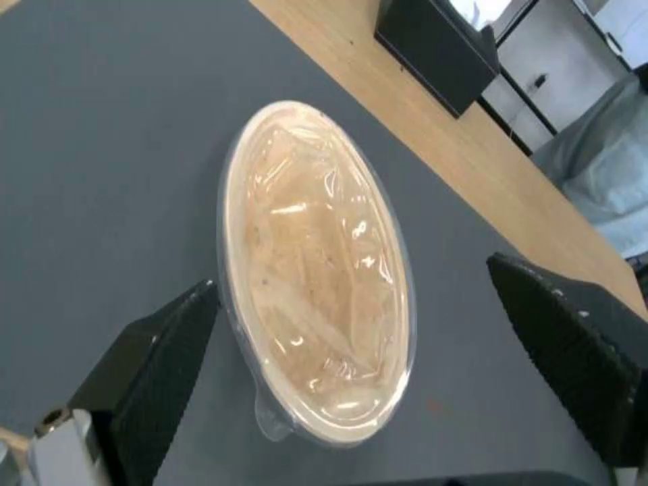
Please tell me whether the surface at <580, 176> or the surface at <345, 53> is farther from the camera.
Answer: The surface at <580, 176>.
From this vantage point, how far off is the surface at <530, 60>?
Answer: Approximately 231.7 cm.
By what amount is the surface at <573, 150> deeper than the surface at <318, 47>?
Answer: Approximately 64.6 cm.
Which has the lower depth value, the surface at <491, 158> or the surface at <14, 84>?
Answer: The surface at <14, 84>.
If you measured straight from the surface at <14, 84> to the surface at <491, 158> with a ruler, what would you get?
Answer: Approximately 66.1 cm.
